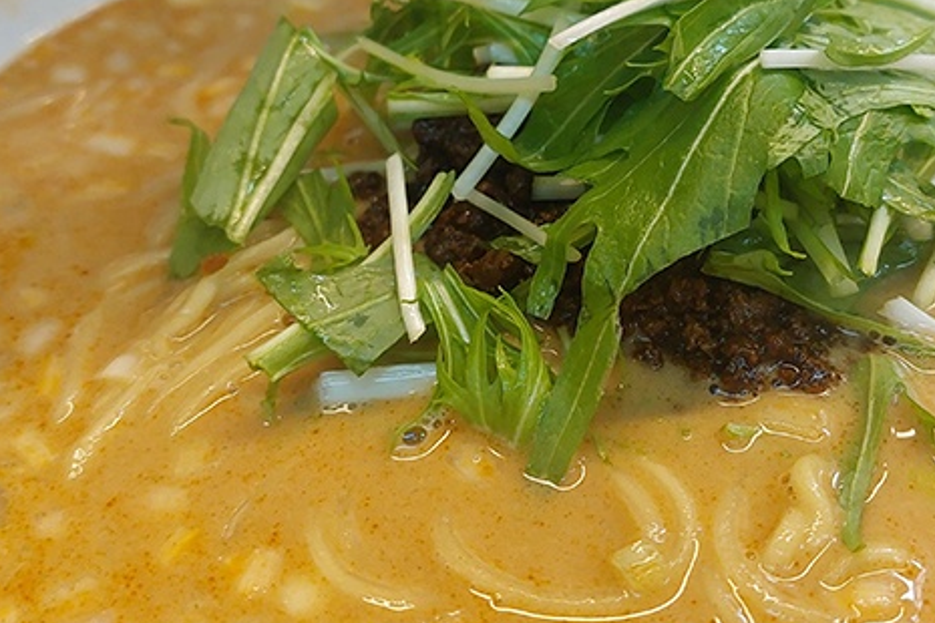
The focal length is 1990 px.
The range from the camera to the sliced green onion at (372, 384) is 20.7 centimetres.
Measured from the camera, the mizuna greens is 20.4 centimetres away.
The depth of the ground meat topping is 20.9 centimetres.
Along the camera's viewing axis, the spot at pixel (69, 131) is 25.2 centimetres out.
Looking through the camera, the spot at pixel (192, 330) is about 21.7 centimetres away.
The estimated depth of the spot at pixel (276, 153) from the camera is 22.9 centimetres.
